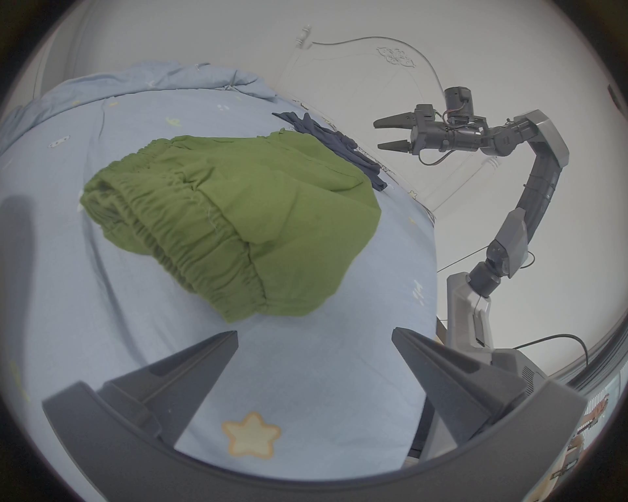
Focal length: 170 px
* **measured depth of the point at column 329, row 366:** 0.124 m
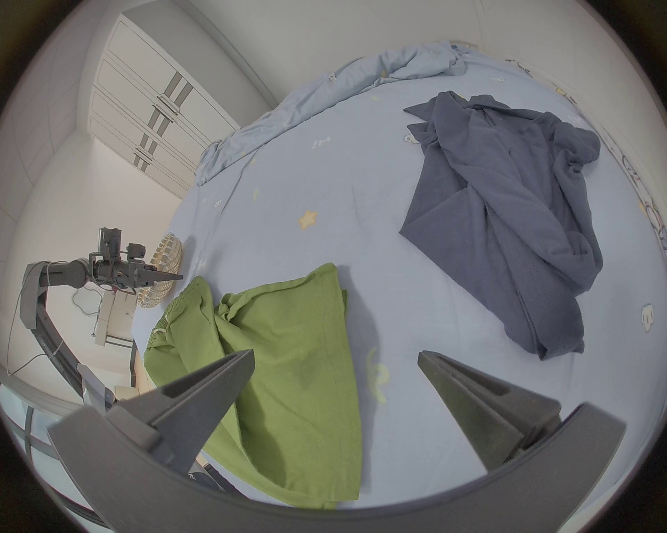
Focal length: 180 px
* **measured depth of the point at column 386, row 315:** 0.167 m
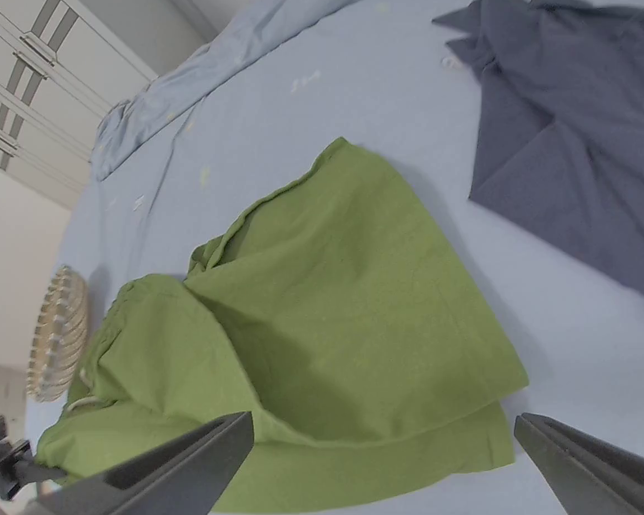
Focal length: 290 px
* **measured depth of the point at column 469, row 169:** 0.200 m
